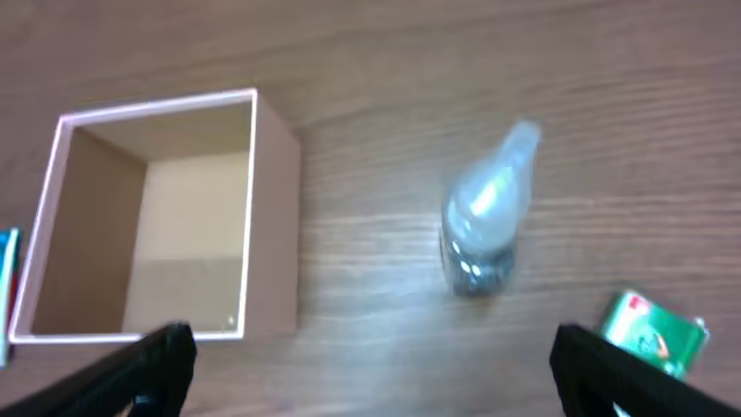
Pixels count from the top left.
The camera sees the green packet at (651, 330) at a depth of 27.0 cm.
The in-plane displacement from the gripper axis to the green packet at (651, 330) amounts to 20.5 cm right and 12.3 cm down.
